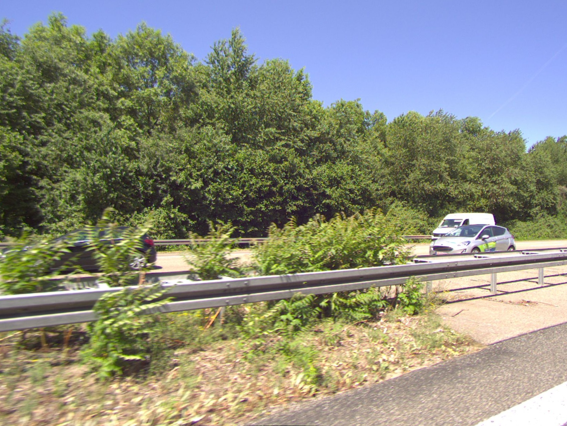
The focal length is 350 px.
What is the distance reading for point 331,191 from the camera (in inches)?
1262

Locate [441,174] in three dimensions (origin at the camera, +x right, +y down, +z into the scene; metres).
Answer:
(20.55, -4.84, 45.29)

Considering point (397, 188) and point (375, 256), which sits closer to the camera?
point (375, 256)

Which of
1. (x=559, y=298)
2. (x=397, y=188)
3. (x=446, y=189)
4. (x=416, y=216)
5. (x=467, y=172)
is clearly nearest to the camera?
(x=559, y=298)

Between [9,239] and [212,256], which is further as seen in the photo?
[212,256]

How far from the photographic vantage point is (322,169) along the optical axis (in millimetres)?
34591

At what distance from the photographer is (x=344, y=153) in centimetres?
3840

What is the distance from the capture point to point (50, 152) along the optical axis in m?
22.8

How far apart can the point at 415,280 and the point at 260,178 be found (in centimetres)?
2457

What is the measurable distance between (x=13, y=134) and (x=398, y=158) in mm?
36846

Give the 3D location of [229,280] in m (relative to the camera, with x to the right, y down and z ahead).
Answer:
(-0.61, 0.74, 3.98)

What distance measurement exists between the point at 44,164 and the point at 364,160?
31526 mm

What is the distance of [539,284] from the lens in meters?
7.71

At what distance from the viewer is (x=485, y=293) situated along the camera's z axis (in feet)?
21.6

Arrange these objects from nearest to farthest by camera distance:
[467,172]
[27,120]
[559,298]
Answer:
[559,298] < [27,120] < [467,172]

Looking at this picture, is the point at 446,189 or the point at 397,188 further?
the point at 446,189

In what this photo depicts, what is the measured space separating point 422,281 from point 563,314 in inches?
82.8

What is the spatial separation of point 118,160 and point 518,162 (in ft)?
184

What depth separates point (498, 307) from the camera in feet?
18.6

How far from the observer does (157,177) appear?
84.3 ft

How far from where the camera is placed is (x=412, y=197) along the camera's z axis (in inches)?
1669

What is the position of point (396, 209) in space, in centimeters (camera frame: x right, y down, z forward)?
(1287, -31, 3983)

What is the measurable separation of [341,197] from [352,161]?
15.1 ft
